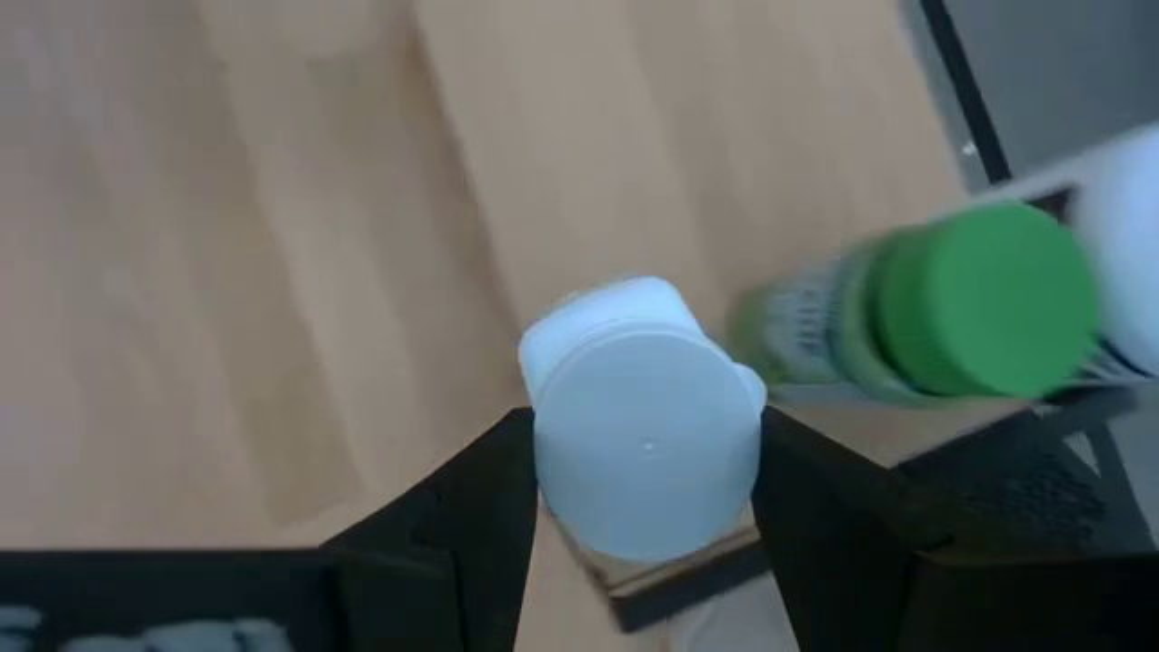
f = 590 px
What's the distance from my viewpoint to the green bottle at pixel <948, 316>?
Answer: 128mm
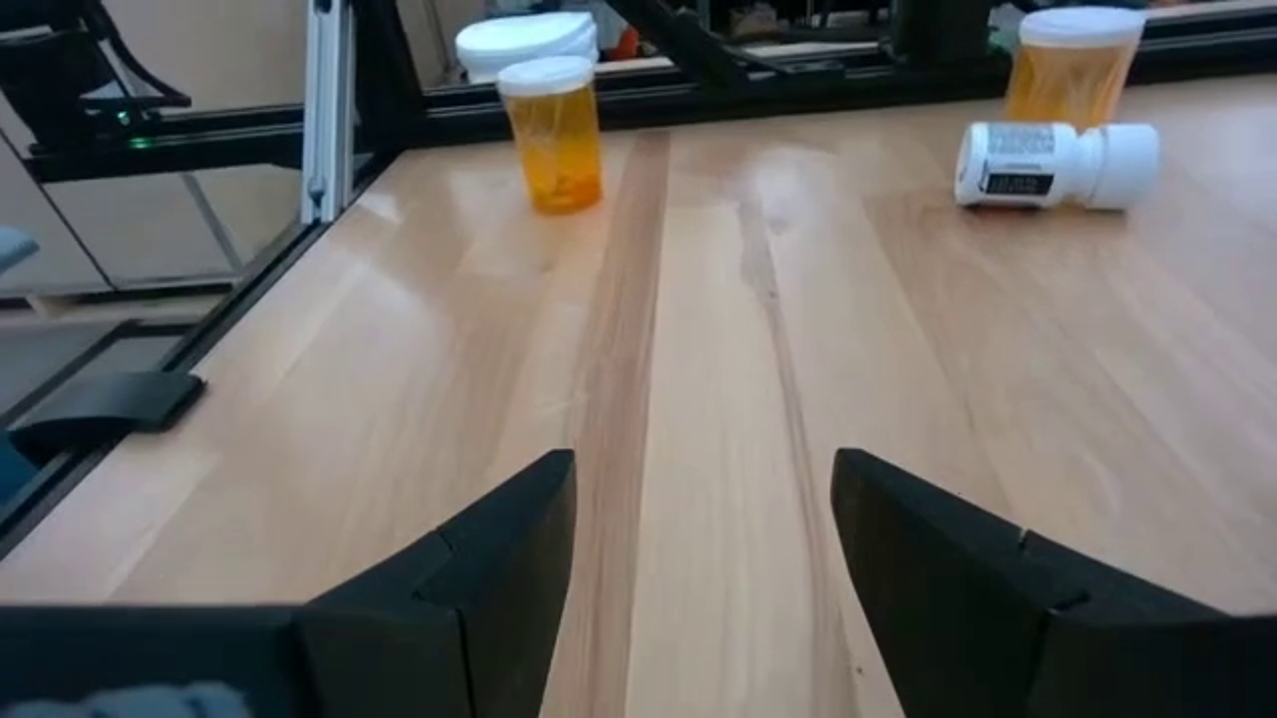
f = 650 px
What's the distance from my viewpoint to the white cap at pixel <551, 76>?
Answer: 295mm
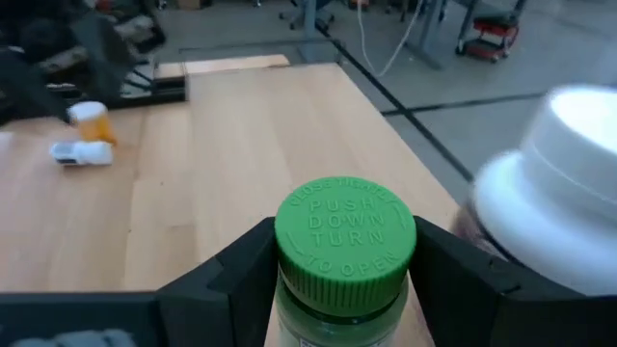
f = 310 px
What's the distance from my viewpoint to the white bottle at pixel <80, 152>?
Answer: 440mm
